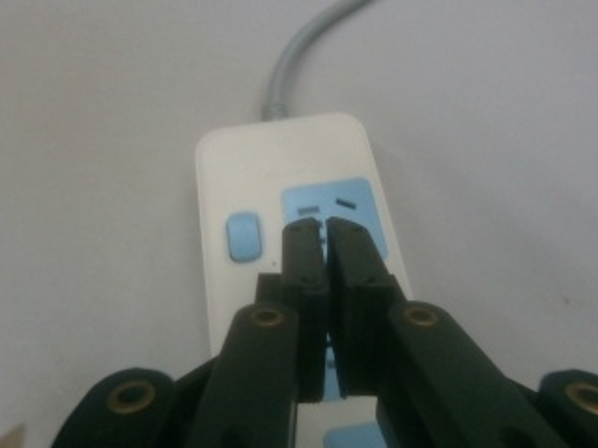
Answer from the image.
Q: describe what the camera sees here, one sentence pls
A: A dark two-fingered gripper is positioned over a white power strip with blue socket panels, a blue switch and a grey cable, lying on a pale surface.
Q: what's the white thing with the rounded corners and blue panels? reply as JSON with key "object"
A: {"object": "power strip"}
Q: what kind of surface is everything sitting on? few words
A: plain light grey surface
Q: I want to know how far the blue socket panel at [339, 200] is from the power strip at [292, 159].
A: 0.025 m
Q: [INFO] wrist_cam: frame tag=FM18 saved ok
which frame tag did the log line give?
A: FM18
